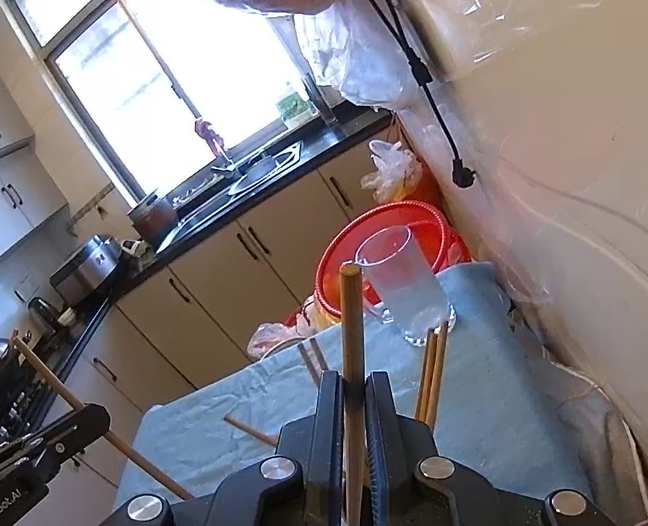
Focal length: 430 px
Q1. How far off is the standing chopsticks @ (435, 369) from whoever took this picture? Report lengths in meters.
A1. 0.277m.

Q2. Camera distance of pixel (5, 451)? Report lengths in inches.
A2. 7.2in.

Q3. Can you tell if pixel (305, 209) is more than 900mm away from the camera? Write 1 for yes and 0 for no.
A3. 1

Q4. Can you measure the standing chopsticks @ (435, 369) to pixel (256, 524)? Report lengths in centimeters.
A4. 23.3cm.

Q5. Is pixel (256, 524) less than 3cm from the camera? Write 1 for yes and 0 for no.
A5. 0

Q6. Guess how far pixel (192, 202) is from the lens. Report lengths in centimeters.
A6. 213.6cm.

